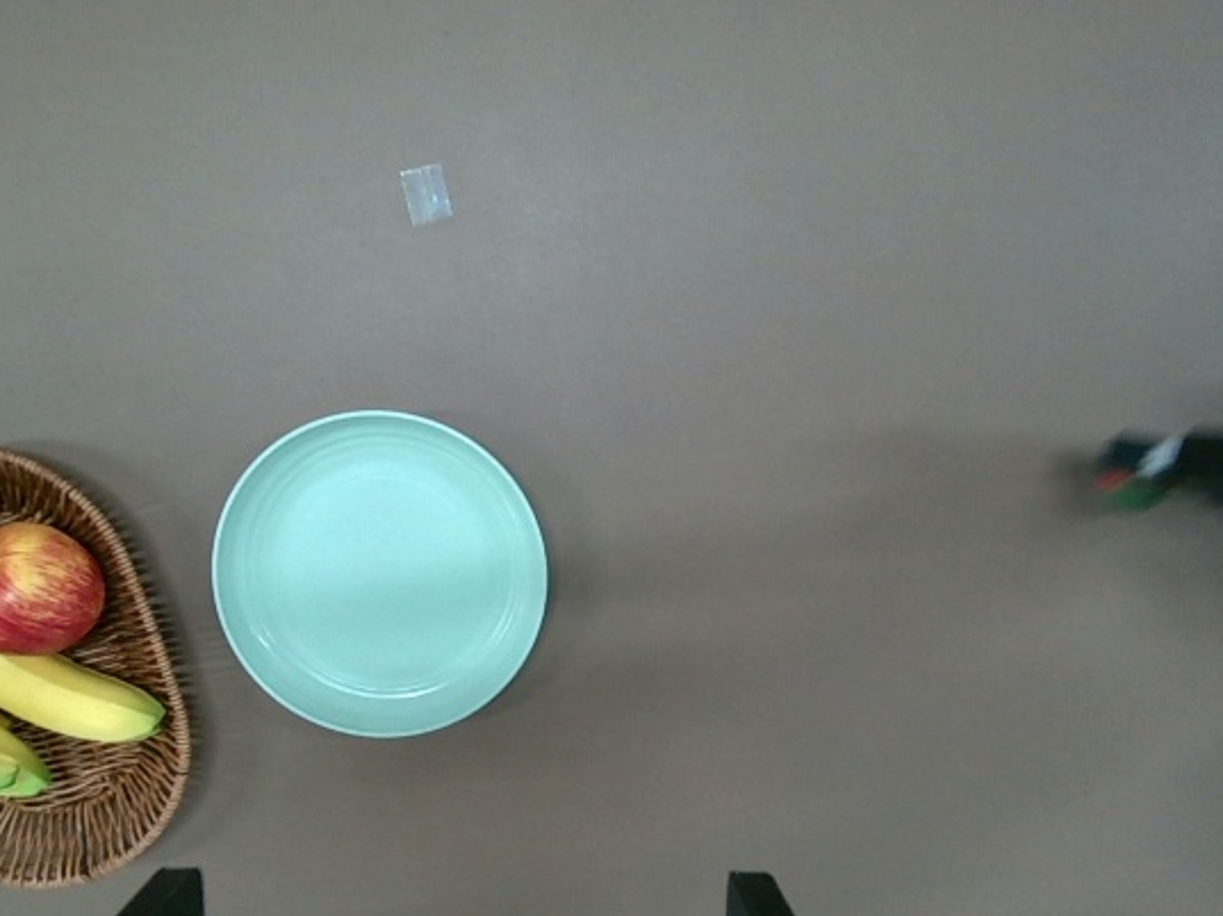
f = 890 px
If a printed copy of the photo were rotated by 180 degrees twice, where would the banana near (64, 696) be, left or right?
left
To bring the banana to the middle of the view, should the image content be dragged left or right?
right
